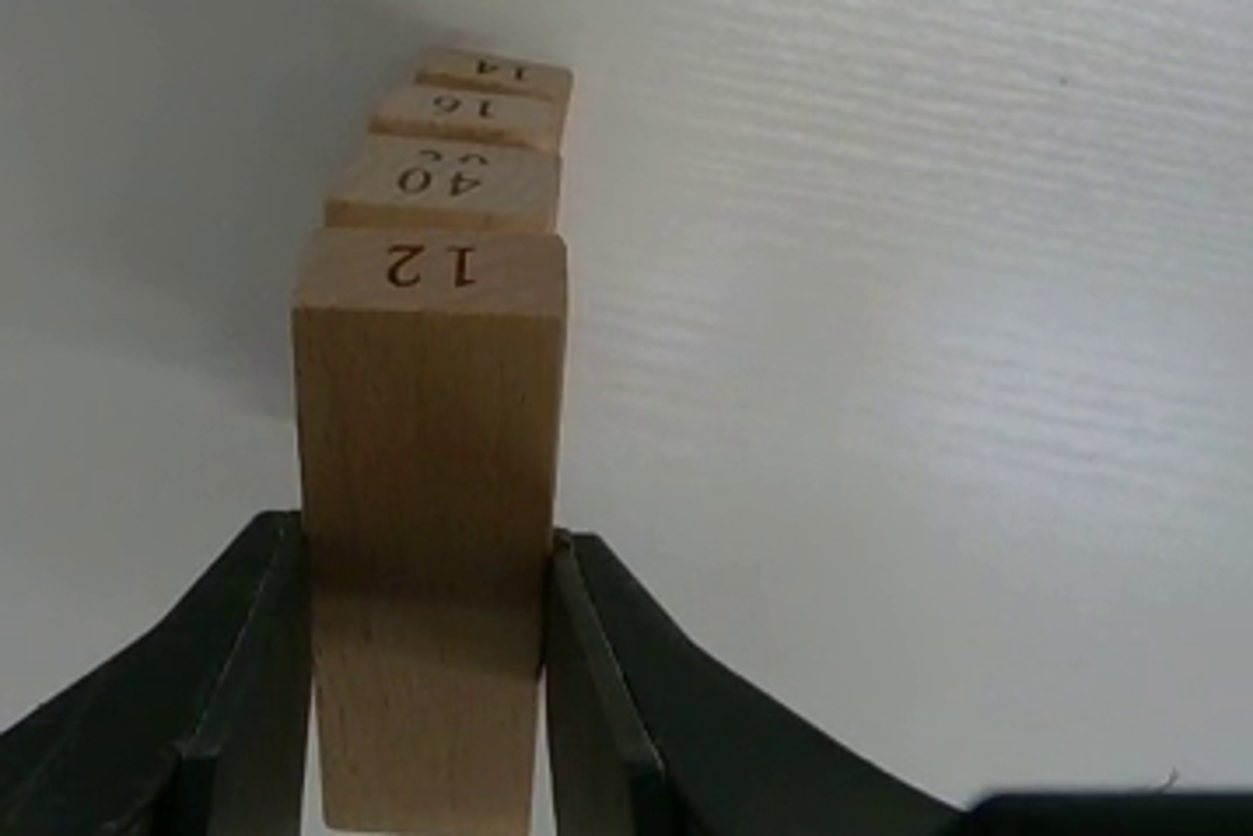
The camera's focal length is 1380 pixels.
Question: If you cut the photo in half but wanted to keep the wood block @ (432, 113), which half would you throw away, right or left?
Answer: right

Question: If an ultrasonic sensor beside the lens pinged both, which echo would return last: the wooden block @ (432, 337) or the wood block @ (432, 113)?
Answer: the wood block

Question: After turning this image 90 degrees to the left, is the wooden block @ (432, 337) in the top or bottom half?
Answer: bottom

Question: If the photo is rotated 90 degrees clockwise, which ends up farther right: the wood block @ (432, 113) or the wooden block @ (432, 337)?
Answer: the wood block

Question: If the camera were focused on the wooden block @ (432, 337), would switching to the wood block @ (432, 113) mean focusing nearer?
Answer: no

